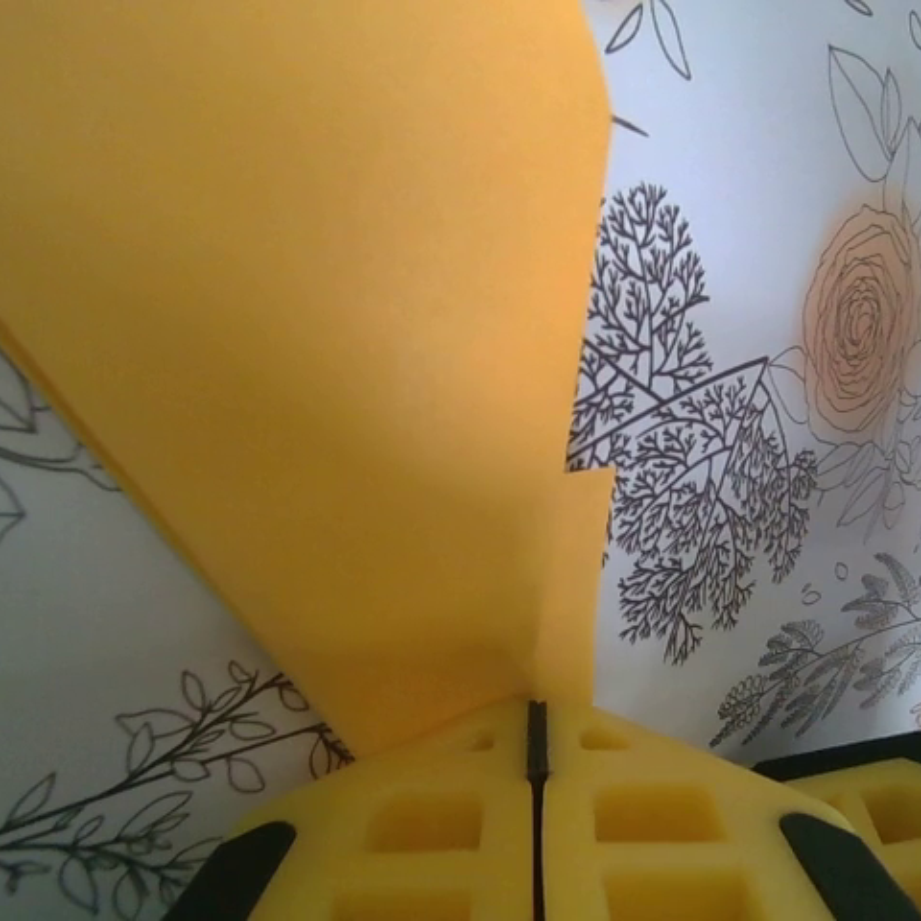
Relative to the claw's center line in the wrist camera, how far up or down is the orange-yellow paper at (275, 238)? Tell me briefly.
That's 61 millimeters up, gripper frame.

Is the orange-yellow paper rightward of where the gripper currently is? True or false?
False.

